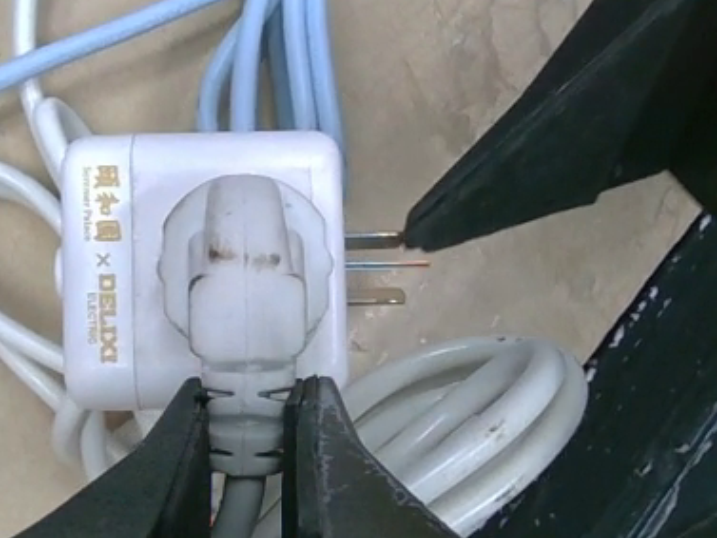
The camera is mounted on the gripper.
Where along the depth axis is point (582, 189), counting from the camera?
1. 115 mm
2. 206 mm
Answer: 2
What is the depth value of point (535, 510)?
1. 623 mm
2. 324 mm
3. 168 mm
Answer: 2
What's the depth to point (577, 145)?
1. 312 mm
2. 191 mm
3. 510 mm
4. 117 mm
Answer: 2
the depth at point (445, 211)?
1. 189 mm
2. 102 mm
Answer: 1
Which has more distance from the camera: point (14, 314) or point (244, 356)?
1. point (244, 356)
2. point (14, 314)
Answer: 2
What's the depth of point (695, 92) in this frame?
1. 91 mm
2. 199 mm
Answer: 2
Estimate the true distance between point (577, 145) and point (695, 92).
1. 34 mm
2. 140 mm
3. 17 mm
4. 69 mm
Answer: 1
